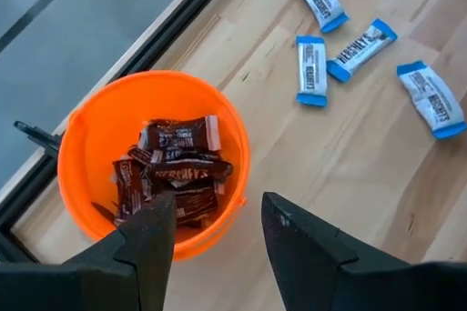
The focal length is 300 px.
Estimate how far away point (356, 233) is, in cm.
29.6
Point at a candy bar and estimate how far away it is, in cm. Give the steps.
Pixel: (311, 95)
Edge pixels: (299, 71), (325, 71)
Apparent size = 325 − 299 = 26 px
True size ≈ 2.9 cm
Distance = focal length × true size / apparent size = 300 × 2.9 / 26 = 33.5 cm
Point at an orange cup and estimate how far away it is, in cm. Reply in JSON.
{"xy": [151, 95], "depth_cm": 26.3}
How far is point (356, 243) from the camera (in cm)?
6.8
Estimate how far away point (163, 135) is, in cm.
26.5
